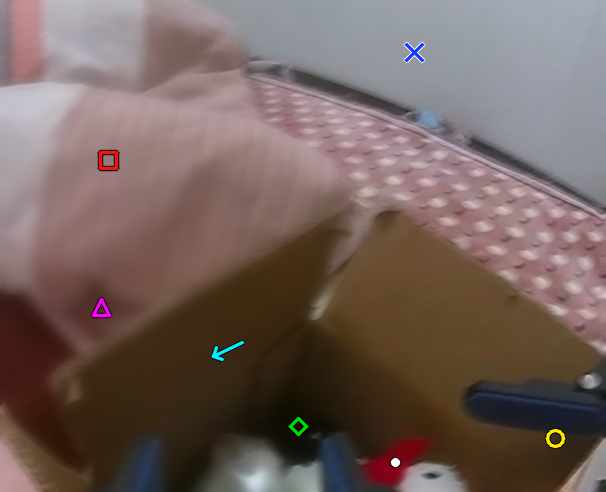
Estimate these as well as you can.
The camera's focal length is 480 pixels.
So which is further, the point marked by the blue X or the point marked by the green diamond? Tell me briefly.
The point marked by the blue X is more distant.
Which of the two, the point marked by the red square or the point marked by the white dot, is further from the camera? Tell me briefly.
The point marked by the red square is deeper.
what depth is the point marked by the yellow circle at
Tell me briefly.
Somewhere near 176 millimetres.
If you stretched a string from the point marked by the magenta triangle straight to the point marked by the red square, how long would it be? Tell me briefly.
About 138 millimetres.
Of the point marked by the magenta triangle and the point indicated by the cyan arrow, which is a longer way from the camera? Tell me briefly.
The point marked by the magenta triangle is the farther one.
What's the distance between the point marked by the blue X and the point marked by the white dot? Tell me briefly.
The distance is about 1935 millimetres.
